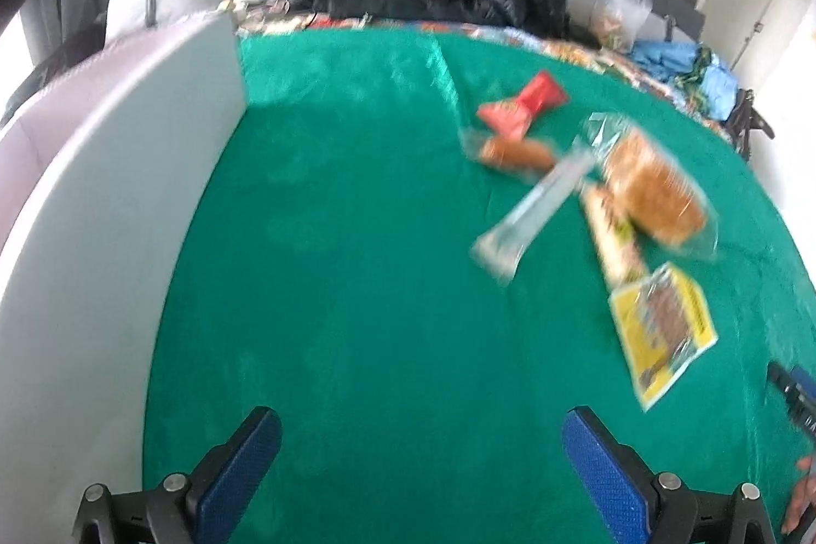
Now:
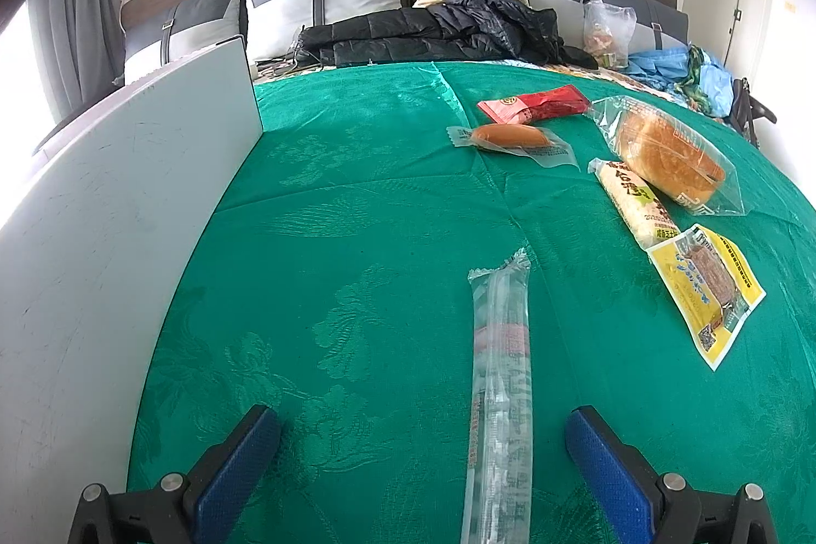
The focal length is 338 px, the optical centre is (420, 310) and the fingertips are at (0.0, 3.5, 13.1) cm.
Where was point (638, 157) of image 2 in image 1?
[625, 192]
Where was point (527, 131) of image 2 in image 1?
[522, 150]
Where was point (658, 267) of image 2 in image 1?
[617, 312]
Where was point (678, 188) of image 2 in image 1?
[658, 225]
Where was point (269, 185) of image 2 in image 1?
[255, 177]
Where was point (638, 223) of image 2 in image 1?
[610, 261]
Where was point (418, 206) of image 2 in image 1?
[404, 218]
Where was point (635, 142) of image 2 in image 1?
[625, 178]
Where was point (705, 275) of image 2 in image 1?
[660, 320]
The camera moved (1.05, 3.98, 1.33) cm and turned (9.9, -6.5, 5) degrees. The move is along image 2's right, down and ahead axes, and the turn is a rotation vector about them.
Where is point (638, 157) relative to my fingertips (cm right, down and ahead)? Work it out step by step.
In image 1: (625, 192)
Lens distortion: too large to triangulate
Estimated depth ≈ 17.5 cm
Right of the camera ≈ 14.7 cm
Down from the camera ≈ -10.3 cm
From the fingertips = (right, down, depth) - fingertips = (14.7, -10.3, 17.5) - (0.0, 3.5, 13.1) = (14.7, -13.8, 4.4) cm
Between the fingers? no
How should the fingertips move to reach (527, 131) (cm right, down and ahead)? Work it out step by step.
In image 1: (522, 150)
Lens distortion: large, but it mostly cancels out here
With the camera's turn undone = (522, 150) rotated by (-9.9, 6.5, -5) degrees = (545, 203)
Disparity in y = 203 - 131 = 72 px
Pixels from centre = 203 - 310 = -107 px
Depth = (focal length · move down - pixels from centre · move ahead) / disparity = (338 · 3.98 - (-107) · 1.33) / 72 = (1345.24 - (-142.31)) / 72 = 1487.55 / 72 = 20.7 cm
Right of the camera ≈ 7.6 cm
Down from the camera ≈ -12.7 cm
From the fingertips = (right, down, depth) - fingertips = (7.6, -12.7, 20.7) - (0.0, 3.5, 13.1) = (7.6, -16.2, 7.6) cm
Between the fingers? no
